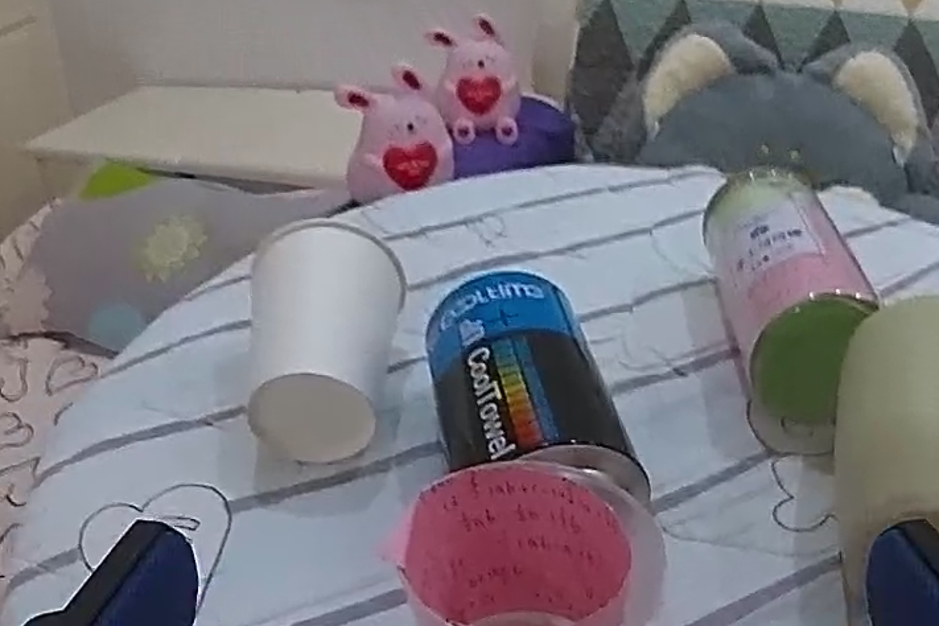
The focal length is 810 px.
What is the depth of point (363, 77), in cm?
156.0
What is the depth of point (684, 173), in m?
0.568
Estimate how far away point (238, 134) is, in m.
1.408
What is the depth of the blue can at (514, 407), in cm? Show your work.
Real span ≈ 6.1 cm
Edges: (441, 440), (599, 370)
Span in the image = √((599 − 441)² + (440 − 370)²) = 173 px
Depth = focal length × real span ÷ span in the image = 810 × 6.1 ÷ 173 = 28.6 cm
